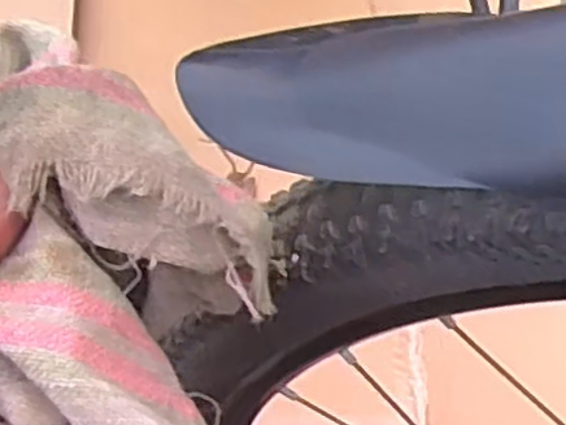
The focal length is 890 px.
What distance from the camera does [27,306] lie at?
20.6 centimetres

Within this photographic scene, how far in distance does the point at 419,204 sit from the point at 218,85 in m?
0.069

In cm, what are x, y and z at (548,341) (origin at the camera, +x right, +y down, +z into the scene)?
(24.3, 11.8, 79.7)

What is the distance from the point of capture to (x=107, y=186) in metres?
0.204

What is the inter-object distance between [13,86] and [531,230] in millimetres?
133

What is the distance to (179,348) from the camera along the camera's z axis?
34.9 centimetres

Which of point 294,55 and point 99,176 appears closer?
point 99,176

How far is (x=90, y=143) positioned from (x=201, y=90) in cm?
6.8

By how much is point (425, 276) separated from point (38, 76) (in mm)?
122

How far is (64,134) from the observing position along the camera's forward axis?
0.206 m

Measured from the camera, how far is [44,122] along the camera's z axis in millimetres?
205

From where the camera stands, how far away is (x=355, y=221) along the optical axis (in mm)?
266

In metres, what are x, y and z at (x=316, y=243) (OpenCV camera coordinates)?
(0.011, 0.010, 0.278)

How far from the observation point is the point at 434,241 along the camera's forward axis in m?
0.250

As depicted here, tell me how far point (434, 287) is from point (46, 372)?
118 mm

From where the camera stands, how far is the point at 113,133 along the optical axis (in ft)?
0.692

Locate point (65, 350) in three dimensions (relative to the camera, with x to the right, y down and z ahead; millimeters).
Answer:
(-48, 31, 201)

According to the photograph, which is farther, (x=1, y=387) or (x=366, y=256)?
(x=366, y=256)

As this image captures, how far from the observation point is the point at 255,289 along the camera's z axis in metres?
0.232
